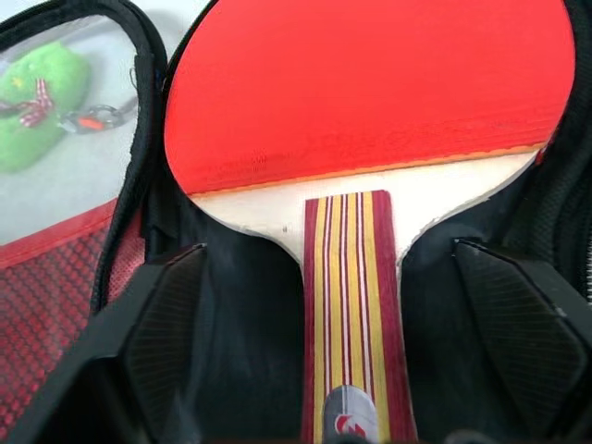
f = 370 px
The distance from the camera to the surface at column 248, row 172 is 12.0 cm.
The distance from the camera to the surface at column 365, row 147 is 11.2 cm.
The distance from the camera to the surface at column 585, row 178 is 10.5 cm.
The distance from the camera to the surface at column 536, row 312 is 6.8 cm.
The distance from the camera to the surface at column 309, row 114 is 12.4 cm.
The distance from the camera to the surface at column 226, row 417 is 9.9 cm.
